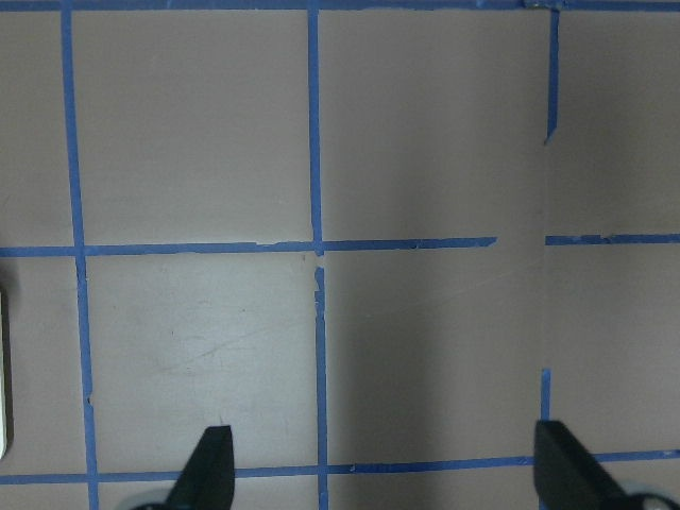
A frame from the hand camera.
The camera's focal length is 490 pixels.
<question>Depth of the spot at (514, 307) from the viewer? (in cm)</question>
<answer>Estimated at 52 cm.</answer>
<question>How far is the spot at (391, 56) away from the spot at (359, 54)? (in cm)</question>
<answer>About 3 cm, straight-line.</answer>
<question>What is the Euclidean distance between the spot at (389, 74) and the spot at (514, 307)? (in cm)</question>
<answer>About 27 cm.</answer>
<question>What's the depth of the spot at (391, 56) in this frame? (in cm)</question>
<answer>It's about 49 cm away.</answer>
<question>How far back from the lens is the spot at (359, 54)? (in cm)</question>
<answer>Roughly 49 cm from the viewpoint.</answer>
<question>How far back from the lens is the spot at (377, 276)? (in cm)</question>
<answer>51 cm or so.</answer>
<question>For this image, determine the depth of the spot at (53, 31). (in cm)</question>
<answer>47 cm from the camera.</answer>
<question>What's the camera's distance to the spot at (389, 74)? (in cm)</question>
<answer>That's 49 cm.</answer>
